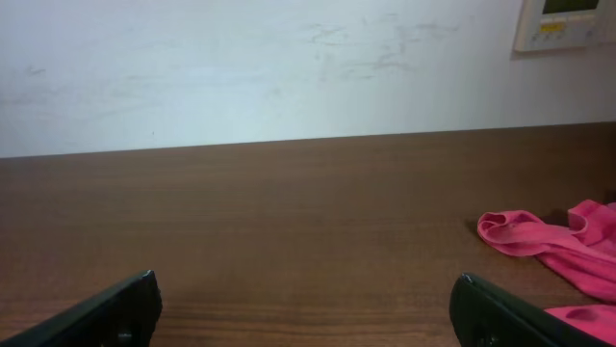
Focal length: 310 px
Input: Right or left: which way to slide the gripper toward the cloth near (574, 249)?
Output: Right.
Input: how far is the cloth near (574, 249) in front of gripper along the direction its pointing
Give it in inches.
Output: Approx. 6.3 in.
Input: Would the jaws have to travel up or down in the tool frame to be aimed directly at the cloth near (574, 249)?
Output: Down.
